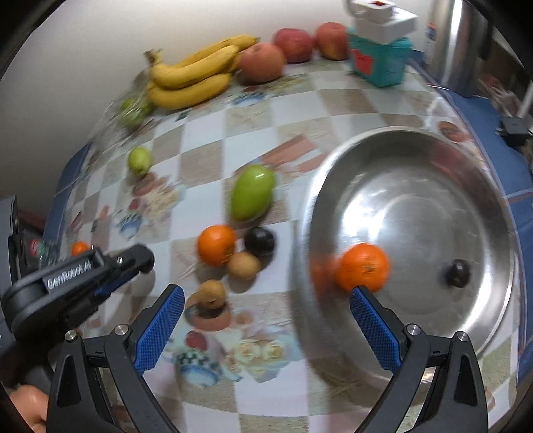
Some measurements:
Operator: Suppose a fan blew on the orange at pixel (365,265) from the side that faces away from the centre of the picture. Which way would it get pushed, right or left?
Robot: left
Operator: If something is placed just left of the green mango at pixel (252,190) in the picture, is it on the side of the green mango that faces the orange at pixel (365,265)?
Robot: no
Operator: Using the usual image convention with the origin at the top-left corner, which has a greater row index: the green mango or the orange at pixel (365,265)?
Robot: the orange
